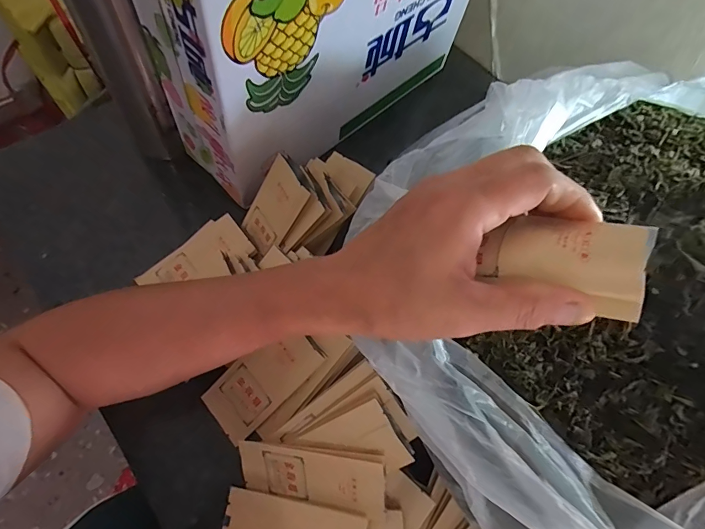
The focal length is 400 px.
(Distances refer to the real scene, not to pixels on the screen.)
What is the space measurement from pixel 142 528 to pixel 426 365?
0.32 m

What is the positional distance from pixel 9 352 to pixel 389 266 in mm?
257

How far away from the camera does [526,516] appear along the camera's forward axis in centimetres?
19.5

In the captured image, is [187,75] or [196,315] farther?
[187,75]

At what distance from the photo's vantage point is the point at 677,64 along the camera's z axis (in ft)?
1.36

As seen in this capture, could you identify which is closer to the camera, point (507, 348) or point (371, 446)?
point (507, 348)

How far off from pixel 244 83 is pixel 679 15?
1.332ft

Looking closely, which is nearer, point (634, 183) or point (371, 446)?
point (634, 183)

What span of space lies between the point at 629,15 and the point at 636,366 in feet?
1.19

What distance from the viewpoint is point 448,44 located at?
0.51 metres

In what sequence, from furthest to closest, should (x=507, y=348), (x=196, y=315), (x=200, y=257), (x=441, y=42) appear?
(x=441, y=42), (x=200, y=257), (x=507, y=348), (x=196, y=315)

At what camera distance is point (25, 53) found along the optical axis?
44.76 inches

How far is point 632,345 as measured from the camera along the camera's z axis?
255mm

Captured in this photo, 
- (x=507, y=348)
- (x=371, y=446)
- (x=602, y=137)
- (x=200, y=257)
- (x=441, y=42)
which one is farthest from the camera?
(x=441, y=42)

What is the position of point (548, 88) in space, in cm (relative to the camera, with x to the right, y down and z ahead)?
(12.7, -11.5, 27.4)

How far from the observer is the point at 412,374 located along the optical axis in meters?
0.23

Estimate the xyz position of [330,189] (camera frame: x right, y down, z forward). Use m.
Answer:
(-0.021, -0.067, 0.356)

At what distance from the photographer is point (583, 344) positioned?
0.831 ft

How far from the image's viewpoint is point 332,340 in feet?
1.03

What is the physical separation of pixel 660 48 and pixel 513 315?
399 millimetres

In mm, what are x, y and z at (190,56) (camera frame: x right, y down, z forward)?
(-116, -148, 277)

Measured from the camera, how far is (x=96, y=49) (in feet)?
1.12

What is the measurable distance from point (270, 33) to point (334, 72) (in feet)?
0.35
